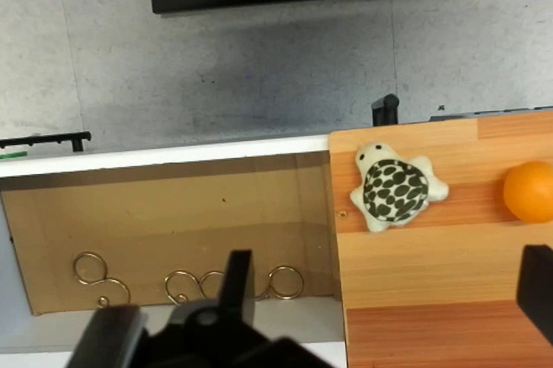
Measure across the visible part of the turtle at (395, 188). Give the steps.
Actual span: about 6.4 cm
Opposite edges: (366, 144), (414, 217)
Span in the image = sqrt((414 - 366)^2 + (217 - 144)^2) = 87 px
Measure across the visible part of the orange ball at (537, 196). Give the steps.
Actual span: about 4.3 cm
Opposite edges: (531, 161), (542, 222)
Span in the image = sqrt((542 - 531)^2 + (222 - 161)^2) = 62 px
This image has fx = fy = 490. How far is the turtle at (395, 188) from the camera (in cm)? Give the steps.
Depth = focal length * actual span / span in the image = 490 * 6.4 / 87 = 36.0 cm
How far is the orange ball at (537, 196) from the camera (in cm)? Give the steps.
Depth = focal length * actual span / span in the image = 490 * 4.3 / 62 = 34.0 cm
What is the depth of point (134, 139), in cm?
98.9
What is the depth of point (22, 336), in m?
0.470
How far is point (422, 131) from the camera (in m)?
0.359
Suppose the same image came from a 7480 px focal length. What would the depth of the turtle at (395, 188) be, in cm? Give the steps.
Depth = focal length * actual span / span in the image = 7480 * 6.4 / 87 = 550.3 cm
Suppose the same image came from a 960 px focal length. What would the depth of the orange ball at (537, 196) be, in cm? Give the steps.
Depth = focal length * actual span / span in the image = 960 * 4.3 / 62 = 66.6 cm
